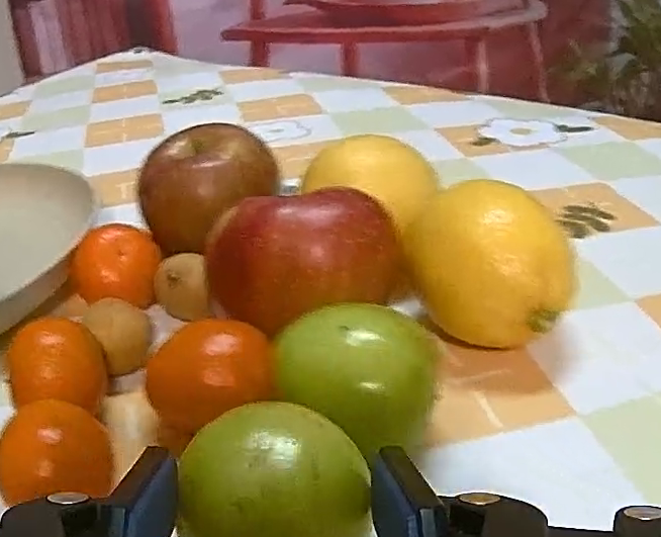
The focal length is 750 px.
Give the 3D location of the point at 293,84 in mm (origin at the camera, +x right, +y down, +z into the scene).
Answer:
(-28, -144, 581)

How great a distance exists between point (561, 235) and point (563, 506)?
91 millimetres

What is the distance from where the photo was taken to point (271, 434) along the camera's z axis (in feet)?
0.455

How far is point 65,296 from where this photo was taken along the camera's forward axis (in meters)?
0.308

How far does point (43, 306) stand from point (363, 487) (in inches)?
8.11

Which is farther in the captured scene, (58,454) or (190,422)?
(190,422)

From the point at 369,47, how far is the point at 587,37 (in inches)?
13.35

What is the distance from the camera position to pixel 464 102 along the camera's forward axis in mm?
516

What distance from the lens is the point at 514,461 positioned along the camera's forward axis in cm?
21.1

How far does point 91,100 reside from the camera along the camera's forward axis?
1.934 feet

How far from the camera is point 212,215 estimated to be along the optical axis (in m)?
0.289

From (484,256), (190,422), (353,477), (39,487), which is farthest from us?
(484,256)

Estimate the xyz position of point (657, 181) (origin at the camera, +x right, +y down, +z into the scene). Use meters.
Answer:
(0.179, -0.048, 0.383)

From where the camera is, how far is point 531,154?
42.4 centimetres

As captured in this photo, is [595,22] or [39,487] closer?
[39,487]

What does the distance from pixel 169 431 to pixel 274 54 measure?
0.831 m

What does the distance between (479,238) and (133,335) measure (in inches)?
4.80

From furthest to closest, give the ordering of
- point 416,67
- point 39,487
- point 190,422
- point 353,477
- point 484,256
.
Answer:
point 416,67 > point 484,256 > point 190,422 > point 39,487 > point 353,477

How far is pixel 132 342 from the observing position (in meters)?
0.255

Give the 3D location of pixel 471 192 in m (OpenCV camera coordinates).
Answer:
(0.049, -0.026, 0.256)

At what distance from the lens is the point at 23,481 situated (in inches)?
7.17

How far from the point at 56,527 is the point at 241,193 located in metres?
0.213

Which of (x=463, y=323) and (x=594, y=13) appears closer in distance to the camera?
(x=463, y=323)
